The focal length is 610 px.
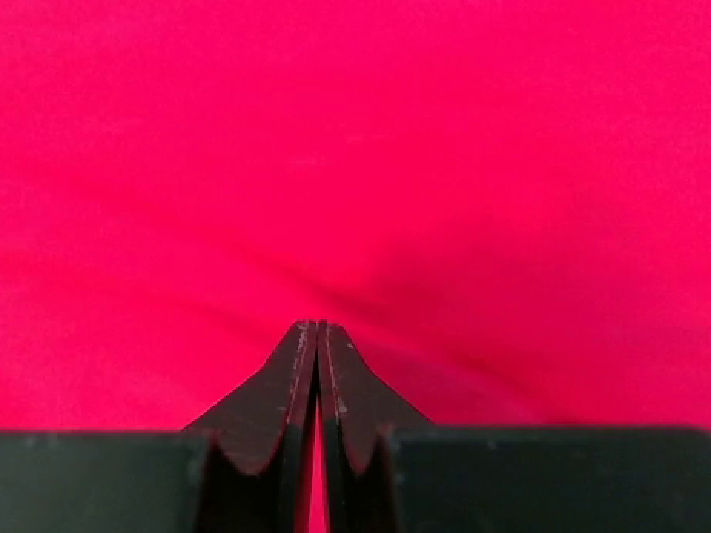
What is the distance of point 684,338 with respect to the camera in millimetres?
191

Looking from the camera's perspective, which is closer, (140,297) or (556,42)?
(556,42)

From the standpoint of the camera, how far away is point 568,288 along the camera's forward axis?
0.19 m

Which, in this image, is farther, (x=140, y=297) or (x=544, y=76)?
(x=140, y=297)

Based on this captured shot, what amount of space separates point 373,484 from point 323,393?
5.9cm

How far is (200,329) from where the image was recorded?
0.668 feet

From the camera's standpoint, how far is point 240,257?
198 millimetres

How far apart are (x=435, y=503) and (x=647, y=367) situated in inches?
7.26

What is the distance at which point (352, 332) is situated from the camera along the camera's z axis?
0.20m

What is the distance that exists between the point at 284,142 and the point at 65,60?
79 millimetres

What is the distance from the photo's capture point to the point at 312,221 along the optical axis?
19.3 cm

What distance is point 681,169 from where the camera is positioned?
0.18 metres

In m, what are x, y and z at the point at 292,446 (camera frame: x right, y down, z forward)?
(-0.008, 0.022, 0.075)

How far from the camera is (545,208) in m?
0.19

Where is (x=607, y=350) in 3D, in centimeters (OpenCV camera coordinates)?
(7.8, 2.6, 19.3)

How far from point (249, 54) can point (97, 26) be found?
0.170ft

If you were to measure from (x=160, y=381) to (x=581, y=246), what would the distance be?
14.6cm

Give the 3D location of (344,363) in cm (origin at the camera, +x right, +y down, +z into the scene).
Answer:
(-0.2, 1.7, 11.0)

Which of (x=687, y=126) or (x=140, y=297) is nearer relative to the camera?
(x=687, y=126)

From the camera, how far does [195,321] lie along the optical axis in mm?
203
